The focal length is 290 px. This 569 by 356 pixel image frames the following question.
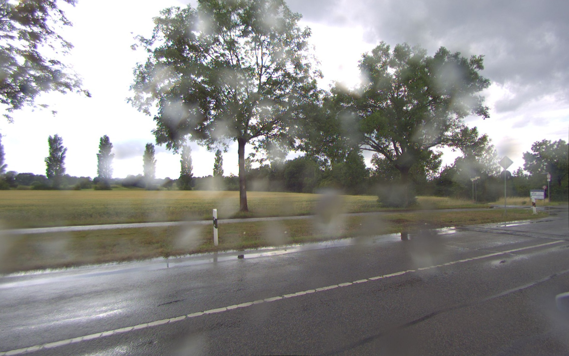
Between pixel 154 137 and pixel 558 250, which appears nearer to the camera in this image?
pixel 558 250

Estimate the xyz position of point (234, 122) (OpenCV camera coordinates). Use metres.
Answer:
(-2.23, -2.37, 12.53)

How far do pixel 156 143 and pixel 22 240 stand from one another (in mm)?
7084

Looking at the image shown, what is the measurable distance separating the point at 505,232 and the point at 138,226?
1230 centimetres

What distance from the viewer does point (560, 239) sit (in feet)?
26.3

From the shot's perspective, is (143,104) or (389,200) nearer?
(143,104)

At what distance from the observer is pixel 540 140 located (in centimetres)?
6655

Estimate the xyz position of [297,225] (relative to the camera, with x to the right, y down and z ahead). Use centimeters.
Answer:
(44, 170, 1143)

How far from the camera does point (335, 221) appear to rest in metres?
12.8

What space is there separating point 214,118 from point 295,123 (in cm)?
544

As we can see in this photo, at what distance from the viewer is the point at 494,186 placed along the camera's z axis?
192ft

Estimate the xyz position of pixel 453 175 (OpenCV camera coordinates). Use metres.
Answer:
(33.92, -0.87, 59.23)

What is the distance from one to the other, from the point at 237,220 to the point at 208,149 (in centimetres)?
991

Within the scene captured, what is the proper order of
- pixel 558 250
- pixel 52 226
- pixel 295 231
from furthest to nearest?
1. pixel 52 226
2. pixel 295 231
3. pixel 558 250

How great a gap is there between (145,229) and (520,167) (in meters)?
74.4

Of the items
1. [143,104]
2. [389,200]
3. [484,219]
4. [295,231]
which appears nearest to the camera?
[295,231]

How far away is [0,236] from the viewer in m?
8.42

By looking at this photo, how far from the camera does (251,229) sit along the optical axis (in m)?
10.6

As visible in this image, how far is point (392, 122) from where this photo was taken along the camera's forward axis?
22.5 metres

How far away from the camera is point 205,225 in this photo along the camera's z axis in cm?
1090

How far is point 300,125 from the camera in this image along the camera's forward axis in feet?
51.2

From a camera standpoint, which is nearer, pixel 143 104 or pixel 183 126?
pixel 183 126

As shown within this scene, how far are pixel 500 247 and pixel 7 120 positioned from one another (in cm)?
2284
